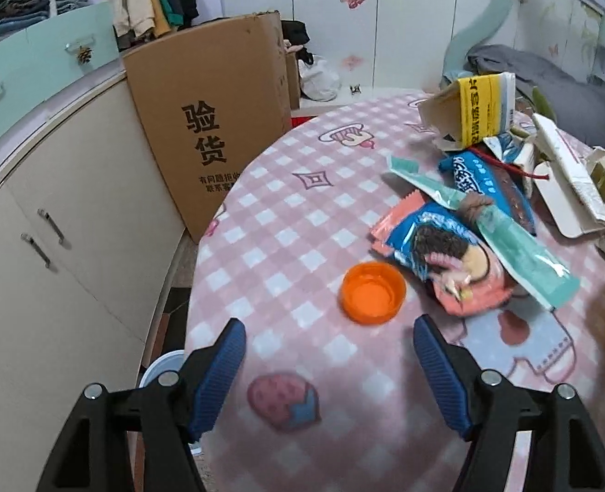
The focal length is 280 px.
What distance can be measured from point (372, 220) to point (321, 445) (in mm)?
130

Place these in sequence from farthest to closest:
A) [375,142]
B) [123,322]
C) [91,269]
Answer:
1. [123,322]
2. [91,269]
3. [375,142]

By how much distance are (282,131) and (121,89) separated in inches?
21.28

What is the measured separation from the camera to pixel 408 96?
0.323 metres

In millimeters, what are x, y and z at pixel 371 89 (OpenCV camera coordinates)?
(328, -783, 1226)

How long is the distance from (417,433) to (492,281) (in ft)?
0.257

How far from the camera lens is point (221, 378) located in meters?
0.090

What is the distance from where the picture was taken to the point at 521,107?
0.693m

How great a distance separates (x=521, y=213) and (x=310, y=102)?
45.90 inches

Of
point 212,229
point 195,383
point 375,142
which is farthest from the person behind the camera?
point 375,142

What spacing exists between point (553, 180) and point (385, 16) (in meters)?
1.351

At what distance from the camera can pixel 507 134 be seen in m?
0.185

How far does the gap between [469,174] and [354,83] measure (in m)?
1.366

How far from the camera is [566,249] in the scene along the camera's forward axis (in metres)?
0.137

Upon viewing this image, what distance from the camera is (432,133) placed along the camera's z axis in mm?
248

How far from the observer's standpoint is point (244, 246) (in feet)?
0.550

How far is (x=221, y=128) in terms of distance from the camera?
772 mm

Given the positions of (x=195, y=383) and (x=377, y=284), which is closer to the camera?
(x=195, y=383)

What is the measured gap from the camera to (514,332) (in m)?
0.110

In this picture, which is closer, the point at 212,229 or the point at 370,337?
the point at 370,337

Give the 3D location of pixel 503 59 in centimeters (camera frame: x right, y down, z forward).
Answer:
(89.2, -87.3, 83.5)

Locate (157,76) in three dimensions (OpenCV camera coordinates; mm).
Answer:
(-428, -481, 625)

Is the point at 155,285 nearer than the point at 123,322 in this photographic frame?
No
